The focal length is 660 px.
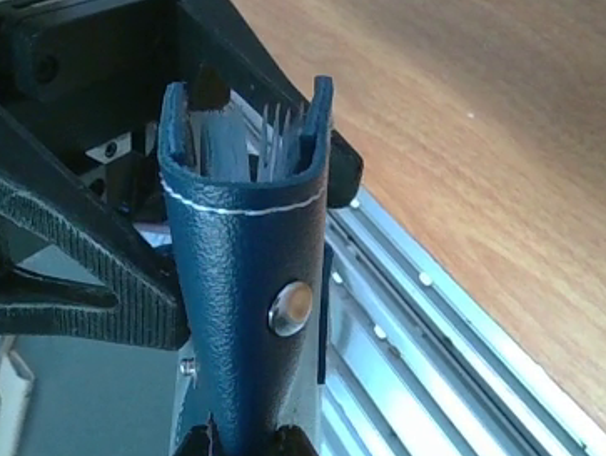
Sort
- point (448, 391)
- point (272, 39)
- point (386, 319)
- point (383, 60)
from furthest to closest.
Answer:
1. point (272, 39)
2. point (383, 60)
3. point (386, 319)
4. point (448, 391)

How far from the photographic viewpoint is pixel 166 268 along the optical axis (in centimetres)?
12.8

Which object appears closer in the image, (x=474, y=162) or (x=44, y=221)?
(x=44, y=221)

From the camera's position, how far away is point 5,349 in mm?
713

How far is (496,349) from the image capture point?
0.985ft

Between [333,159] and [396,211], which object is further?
[396,211]

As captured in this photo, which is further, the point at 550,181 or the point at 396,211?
the point at 396,211

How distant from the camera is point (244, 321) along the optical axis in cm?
7.6

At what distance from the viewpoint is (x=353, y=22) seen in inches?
15.65

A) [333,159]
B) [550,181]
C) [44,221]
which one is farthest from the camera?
[550,181]

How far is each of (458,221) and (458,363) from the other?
67mm

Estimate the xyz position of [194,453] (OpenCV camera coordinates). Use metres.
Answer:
(-0.013, 0.028, 0.080)

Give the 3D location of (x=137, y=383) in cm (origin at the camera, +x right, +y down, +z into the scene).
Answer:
(-13.1, 12.3, 51.1)

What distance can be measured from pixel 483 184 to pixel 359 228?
0.263 ft

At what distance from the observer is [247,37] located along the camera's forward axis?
193 mm

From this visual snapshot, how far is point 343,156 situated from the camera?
183mm

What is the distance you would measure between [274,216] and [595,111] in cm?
24.9

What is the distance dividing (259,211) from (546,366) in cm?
24.3

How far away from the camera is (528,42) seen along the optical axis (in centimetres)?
30.8

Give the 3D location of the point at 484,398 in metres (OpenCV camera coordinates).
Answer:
(0.082, 0.077, 0.305)

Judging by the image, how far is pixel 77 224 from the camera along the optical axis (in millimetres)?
124

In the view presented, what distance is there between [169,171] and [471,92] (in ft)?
0.91

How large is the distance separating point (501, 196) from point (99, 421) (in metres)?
0.40
